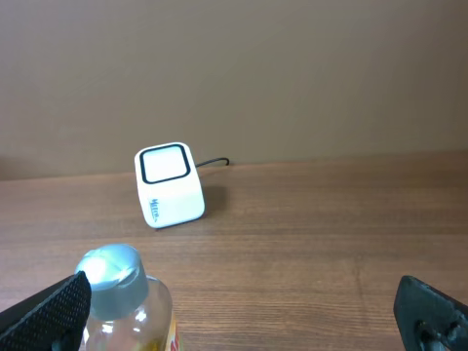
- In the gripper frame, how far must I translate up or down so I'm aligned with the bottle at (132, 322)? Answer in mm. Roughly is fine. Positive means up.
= -59
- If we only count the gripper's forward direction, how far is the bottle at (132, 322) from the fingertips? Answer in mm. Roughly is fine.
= 39
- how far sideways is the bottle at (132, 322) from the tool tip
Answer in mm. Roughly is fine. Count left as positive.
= 55
